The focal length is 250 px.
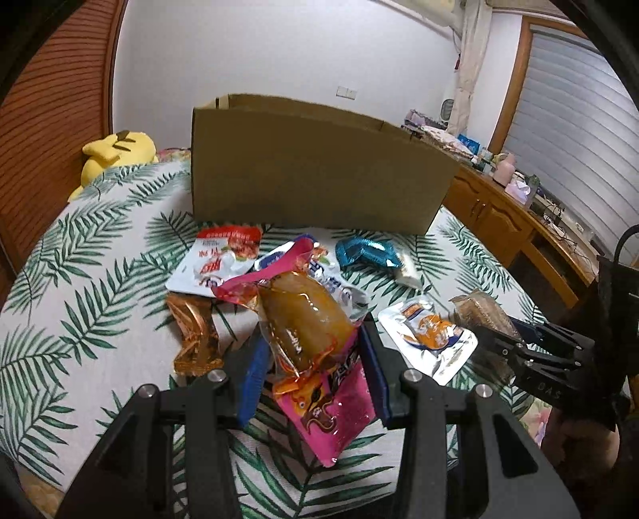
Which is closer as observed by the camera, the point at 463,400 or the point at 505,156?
the point at 463,400

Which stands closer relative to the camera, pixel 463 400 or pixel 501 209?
pixel 463 400

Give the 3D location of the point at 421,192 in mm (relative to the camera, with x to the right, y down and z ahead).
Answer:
(130, -91, 278)

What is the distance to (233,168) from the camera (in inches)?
8.25

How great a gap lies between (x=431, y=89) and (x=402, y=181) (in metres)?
2.337

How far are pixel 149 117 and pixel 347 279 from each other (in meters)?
2.141

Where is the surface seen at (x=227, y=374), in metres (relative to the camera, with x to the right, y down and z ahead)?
(-0.032, 0.038, 0.077)

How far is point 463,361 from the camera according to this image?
16.6 cm

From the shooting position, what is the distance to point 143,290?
0.526 feet

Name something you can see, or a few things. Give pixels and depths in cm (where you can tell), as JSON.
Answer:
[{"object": "yellow plush toy", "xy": [116, 155]}, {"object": "silver-and-orange packet", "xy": [431, 335], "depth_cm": 18.0}, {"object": "cardboard box", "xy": [312, 167], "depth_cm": 22.8}, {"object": "orange wrapper", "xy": [195, 339], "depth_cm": 12.7}, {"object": "wooden cabinet", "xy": [503, 224], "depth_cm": 109.1}, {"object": "teal packet", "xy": [363, 251], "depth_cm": 23.6}]

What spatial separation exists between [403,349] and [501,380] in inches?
4.55

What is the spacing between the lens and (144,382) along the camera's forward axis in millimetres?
111

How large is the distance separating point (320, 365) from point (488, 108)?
2279 mm

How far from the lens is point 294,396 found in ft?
0.318

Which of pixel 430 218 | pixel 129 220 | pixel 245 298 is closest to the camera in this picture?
pixel 245 298

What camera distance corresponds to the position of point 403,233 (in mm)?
320

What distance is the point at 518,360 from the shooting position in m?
0.128

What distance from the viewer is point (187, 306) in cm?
14.7
